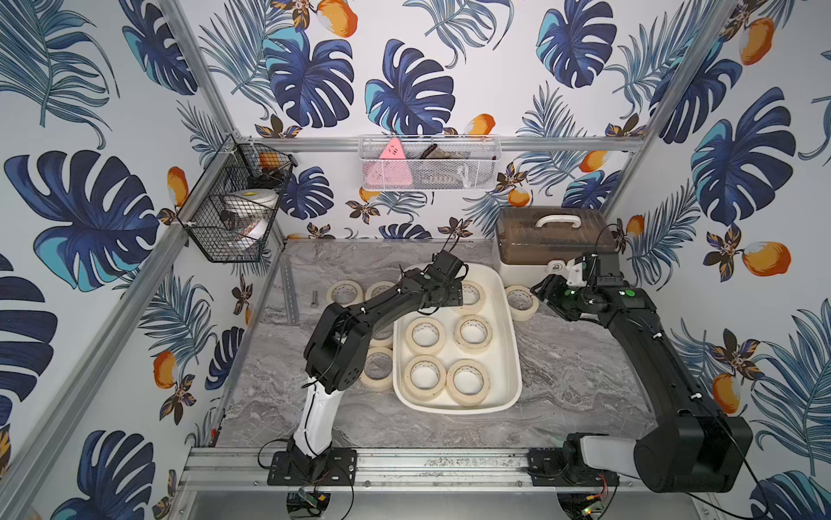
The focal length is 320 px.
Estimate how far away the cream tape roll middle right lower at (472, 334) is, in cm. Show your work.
Endpoints: (459, 320), (486, 347)
Physical span ~ 11.0 cm
Span in the image = sqrt((486 - 459)**2 + (347 - 320)**2) = 38 px
Distance from the camera = focal length * physical span / span in the image = 320 * 11.0 / 38 = 92.6 cm
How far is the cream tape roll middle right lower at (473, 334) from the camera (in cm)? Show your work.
Endpoints: (459, 347), (487, 320)
Physical span ~ 12.0 cm
Span in the image = sqrt((487 - 459)**2 + (347 - 320)**2) = 39 px
Distance from the camera = focal length * physical span / span in the image = 320 * 12.0 / 39 = 98.5 cm
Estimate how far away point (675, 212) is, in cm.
85.0
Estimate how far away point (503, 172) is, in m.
1.043
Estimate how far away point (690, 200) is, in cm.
80.6
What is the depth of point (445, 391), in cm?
86.7
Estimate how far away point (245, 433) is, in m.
0.813
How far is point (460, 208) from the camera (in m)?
1.154
